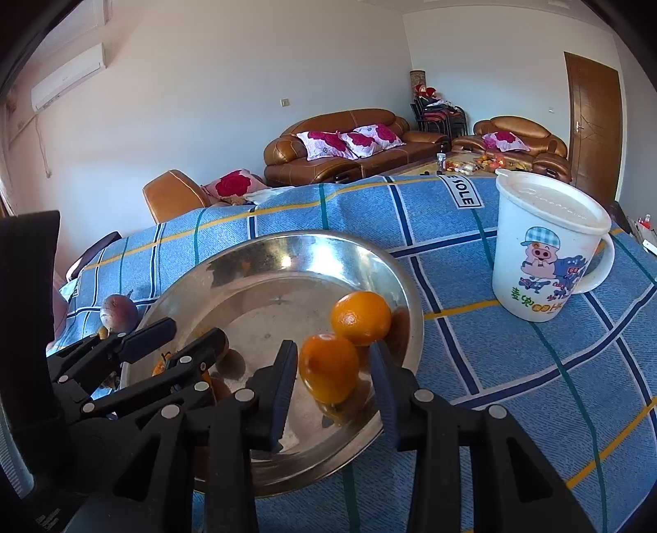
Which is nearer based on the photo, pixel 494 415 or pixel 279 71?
pixel 494 415

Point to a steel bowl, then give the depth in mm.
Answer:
(308,235), 238 mm

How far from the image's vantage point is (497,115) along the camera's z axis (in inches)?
95.47

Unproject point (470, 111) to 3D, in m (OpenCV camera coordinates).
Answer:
(2.104, -2.580, 2.721)

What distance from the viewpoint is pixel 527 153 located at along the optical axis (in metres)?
2.018

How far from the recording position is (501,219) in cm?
15.2

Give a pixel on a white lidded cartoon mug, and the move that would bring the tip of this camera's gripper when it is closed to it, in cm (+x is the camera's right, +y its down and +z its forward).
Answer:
(545, 246), offset (13.3, -5.9, -1.5)

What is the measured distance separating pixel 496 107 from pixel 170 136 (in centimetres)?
407.8

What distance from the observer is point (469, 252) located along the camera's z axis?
221 mm

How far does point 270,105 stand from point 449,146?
2.285m

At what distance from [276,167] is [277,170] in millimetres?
74

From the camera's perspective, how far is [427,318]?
18.2cm

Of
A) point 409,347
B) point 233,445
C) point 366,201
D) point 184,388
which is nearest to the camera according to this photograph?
point 233,445

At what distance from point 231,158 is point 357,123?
1480 mm

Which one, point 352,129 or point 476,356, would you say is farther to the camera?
point 352,129

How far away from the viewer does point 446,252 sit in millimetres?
225

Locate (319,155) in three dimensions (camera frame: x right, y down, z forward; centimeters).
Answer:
(-10.8, -113.5, 204.6)

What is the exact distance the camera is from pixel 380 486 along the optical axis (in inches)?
3.68

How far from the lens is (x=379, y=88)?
8.993 feet
